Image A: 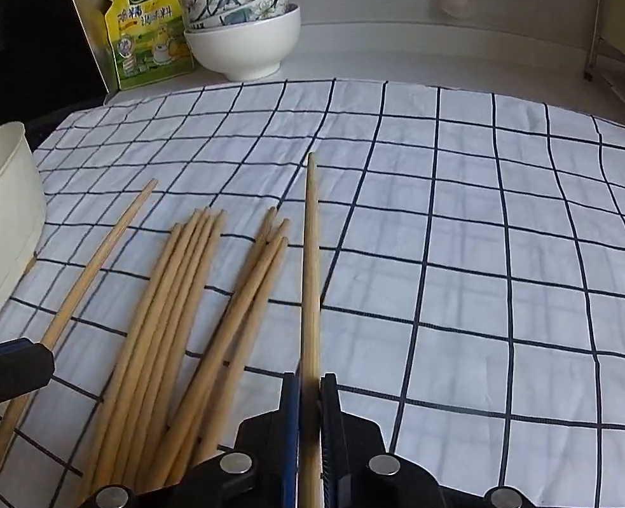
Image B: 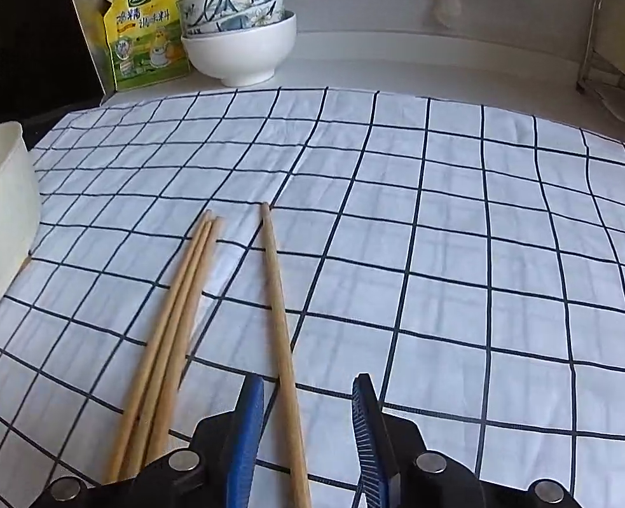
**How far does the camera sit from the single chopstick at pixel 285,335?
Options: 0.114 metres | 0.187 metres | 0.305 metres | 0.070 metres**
0.187 metres

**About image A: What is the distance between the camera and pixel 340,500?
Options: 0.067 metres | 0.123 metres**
0.067 metres

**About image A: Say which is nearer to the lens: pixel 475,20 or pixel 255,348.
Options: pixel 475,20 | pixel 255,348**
pixel 255,348

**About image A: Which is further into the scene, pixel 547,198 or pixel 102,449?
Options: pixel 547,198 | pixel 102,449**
pixel 547,198

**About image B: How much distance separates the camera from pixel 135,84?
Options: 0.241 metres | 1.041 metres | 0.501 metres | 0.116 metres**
0.501 metres

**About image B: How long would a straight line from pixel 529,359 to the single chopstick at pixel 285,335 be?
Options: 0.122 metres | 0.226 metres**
0.122 metres

